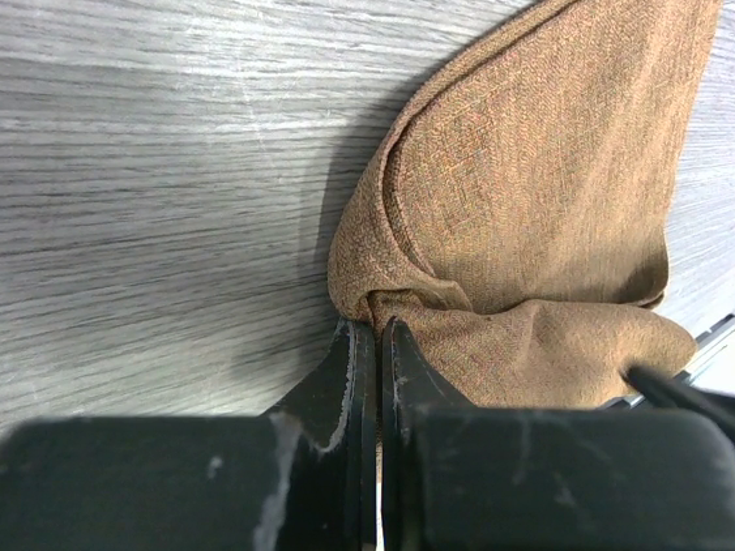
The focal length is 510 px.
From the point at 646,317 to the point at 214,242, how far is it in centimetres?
22.9

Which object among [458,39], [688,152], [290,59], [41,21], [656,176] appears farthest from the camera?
[688,152]

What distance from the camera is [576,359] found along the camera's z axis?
0.733ft

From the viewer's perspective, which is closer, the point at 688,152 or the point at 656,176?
the point at 656,176

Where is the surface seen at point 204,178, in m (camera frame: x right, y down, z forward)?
(-0.033, -0.020, 0.105)

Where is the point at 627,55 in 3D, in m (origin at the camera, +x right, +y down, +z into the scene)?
(0.091, -0.077, 0.173)

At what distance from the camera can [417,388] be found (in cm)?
9.0

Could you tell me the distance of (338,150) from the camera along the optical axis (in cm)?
12.2

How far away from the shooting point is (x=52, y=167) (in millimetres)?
87

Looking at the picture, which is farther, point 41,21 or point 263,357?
point 263,357

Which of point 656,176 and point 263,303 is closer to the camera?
point 263,303

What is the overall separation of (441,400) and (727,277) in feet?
1.794

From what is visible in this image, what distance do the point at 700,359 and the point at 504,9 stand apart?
0.655 m

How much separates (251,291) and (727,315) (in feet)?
2.408

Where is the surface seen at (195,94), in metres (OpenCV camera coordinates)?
(-0.032, -0.034, 0.095)

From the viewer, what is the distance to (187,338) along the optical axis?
12.2cm

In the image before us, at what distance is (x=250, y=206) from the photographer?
0.115 meters

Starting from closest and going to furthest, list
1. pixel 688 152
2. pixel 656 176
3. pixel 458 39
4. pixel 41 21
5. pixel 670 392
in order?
pixel 41 21 → pixel 458 39 → pixel 670 392 → pixel 656 176 → pixel 688 152

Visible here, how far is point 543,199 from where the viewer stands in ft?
0.603

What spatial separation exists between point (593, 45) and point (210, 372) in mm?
153

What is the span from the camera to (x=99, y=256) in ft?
0.327

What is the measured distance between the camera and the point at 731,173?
335 mm
